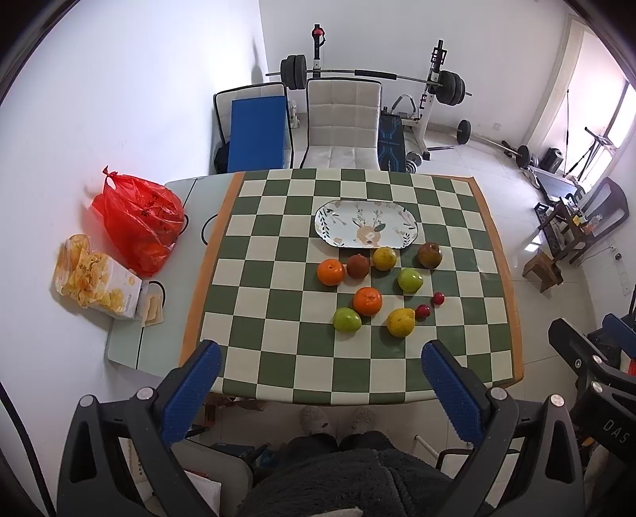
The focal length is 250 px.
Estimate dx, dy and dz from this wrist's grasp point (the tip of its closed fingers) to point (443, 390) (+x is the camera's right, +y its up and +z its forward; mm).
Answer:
(54, -17, -44)

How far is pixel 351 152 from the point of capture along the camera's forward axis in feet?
4.090

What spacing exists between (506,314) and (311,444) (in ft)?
2.203

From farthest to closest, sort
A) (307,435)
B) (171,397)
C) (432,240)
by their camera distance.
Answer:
(307,435)
(432,240)
(171,397)

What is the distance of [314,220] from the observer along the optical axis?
65.7cm

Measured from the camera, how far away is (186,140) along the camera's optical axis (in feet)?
2.820

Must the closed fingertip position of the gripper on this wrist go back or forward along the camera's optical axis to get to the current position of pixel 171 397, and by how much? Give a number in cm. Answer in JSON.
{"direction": "back", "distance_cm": 6.0}

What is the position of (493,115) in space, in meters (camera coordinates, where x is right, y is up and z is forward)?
(1.889, 1.694, 1.746)

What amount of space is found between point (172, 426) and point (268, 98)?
1328 millimetres

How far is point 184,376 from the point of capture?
84 mm

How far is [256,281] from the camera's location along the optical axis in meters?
0.578

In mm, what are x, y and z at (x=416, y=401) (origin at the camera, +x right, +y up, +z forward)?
(208, -282, 443)

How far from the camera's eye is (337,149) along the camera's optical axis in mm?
1264

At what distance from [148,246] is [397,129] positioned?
1.985 meters

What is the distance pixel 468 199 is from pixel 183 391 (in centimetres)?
88.2

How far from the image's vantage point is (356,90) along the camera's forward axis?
994 mm

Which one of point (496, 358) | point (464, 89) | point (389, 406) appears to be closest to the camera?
point (496, 358)

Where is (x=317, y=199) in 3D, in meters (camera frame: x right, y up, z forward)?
(-0.009, 0.209, 0.694)

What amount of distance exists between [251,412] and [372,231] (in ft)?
3.306

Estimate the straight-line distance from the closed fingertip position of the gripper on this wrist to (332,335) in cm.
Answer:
40.1

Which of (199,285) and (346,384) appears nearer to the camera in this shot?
(346,384)

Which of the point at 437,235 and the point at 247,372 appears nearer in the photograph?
the point at 247,372

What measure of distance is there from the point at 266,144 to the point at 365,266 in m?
0.902

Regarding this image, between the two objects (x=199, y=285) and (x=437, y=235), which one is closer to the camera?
(x=199, y=285)

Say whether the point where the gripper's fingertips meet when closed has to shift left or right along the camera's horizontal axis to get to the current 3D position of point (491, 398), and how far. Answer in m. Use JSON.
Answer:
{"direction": "right", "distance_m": 0.062}

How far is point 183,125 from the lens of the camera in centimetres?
79.9

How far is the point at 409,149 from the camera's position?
1.947 meters
